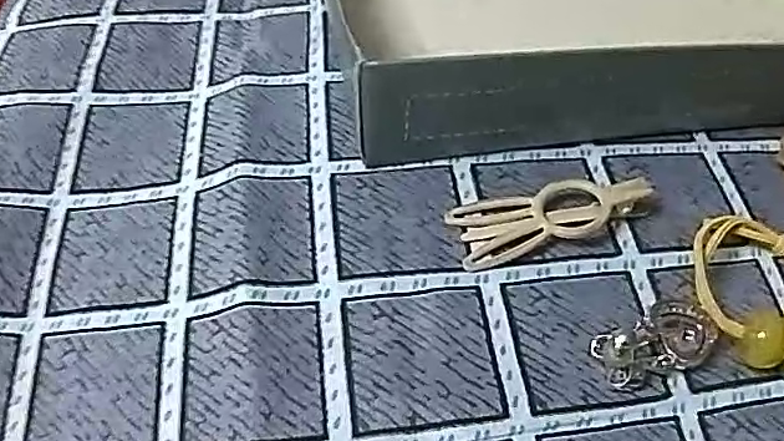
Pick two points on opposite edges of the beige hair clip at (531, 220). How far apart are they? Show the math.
Actual size ~ 5.3 cm
Edge pixels: (460, 241), (652, 186)
Apparent size = sqrt((652 - 460)**2 + (241 - 186)**2) = 200 px
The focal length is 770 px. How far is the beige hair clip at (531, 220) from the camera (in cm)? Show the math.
Depth = focal length * actual size / apparent size = 770 * 5.3 / 200 = 20.4 cm
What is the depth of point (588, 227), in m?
0.195
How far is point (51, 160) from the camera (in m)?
0.208
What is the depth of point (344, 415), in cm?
16.4
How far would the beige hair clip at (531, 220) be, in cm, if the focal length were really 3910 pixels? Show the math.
Depth = focal length * actual size / apparent size = 3910 * 5.3 / 200 = 103.6 cm
